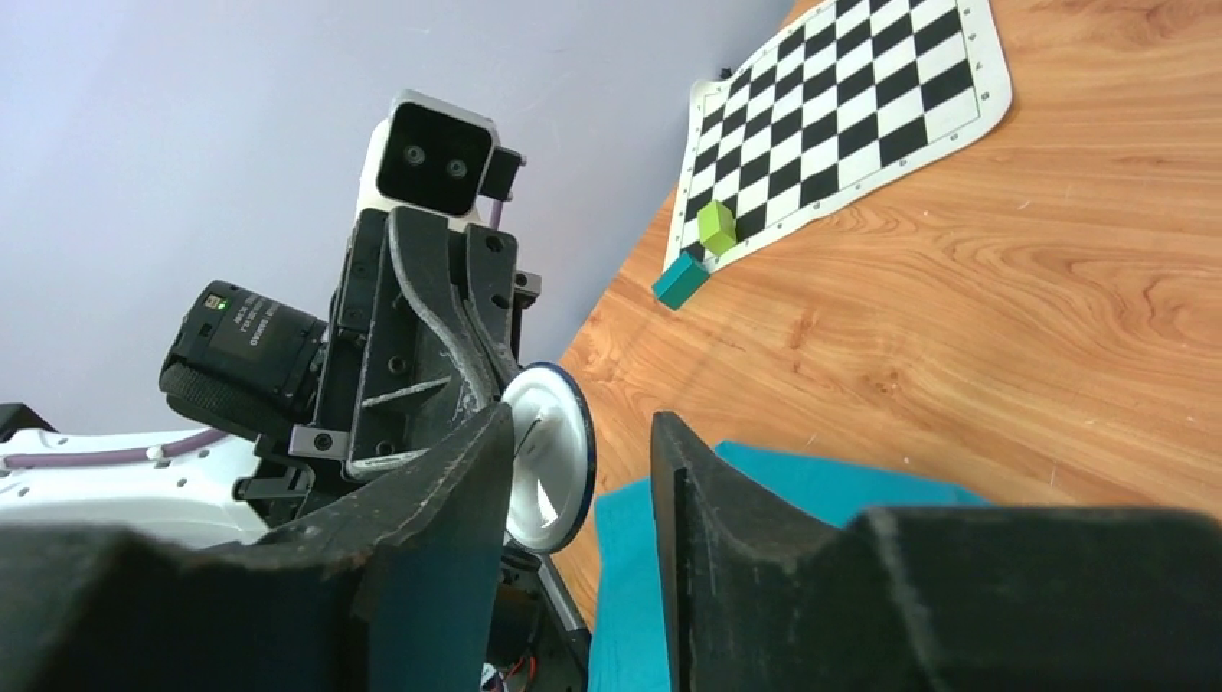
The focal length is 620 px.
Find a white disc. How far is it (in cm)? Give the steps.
Location: (554, 426)
Edges: (546, 363), (553, 550)
Apparent span = sqrt((553 - 546)**2 + (550 - 363)**2) = 187 px
Physical span ~ 4.0 cm
Depth = focal length * physical span / apparent span = 620 * 4.0 / 187 = 13.3 cm
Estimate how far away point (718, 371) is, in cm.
51.9
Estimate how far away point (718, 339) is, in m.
0.539
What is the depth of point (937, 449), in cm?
34.2
